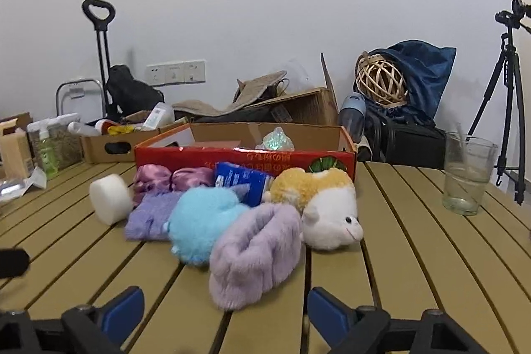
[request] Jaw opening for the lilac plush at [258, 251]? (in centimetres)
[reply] Maybe 6.1 centimetres.
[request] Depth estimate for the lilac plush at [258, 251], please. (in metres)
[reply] Around 0.224 metres.
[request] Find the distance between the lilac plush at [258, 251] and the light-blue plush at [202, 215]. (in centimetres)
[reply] About 8.6 centimetres apart.
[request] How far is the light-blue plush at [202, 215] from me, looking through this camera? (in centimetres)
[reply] 29.2 centimetres, roughly.
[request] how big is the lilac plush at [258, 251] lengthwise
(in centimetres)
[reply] I'd say 9.3 centimetres.
